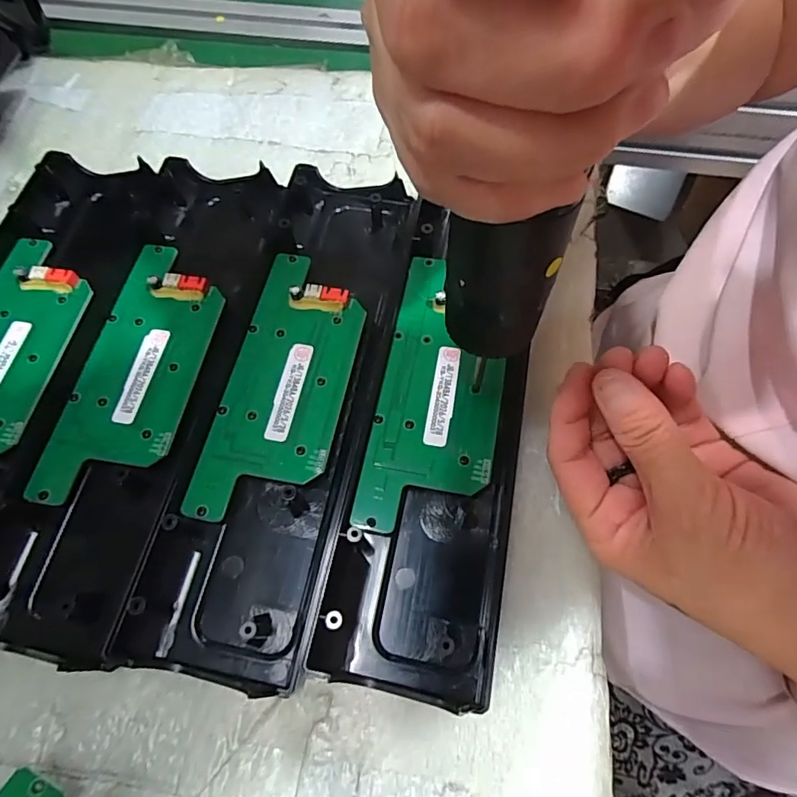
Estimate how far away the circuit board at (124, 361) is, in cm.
23.4
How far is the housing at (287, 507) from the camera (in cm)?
23.6
